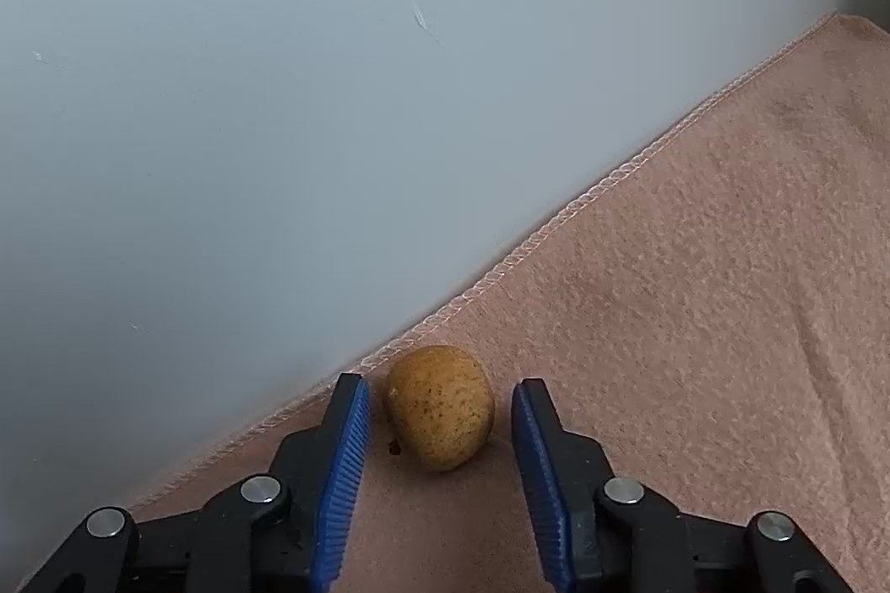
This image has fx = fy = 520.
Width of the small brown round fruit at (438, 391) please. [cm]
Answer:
2.4 centimeters
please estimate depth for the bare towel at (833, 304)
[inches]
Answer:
4.0 inches
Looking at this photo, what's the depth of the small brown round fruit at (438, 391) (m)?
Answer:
0.110 meters
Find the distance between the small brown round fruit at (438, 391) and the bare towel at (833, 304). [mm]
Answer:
101 millimeters
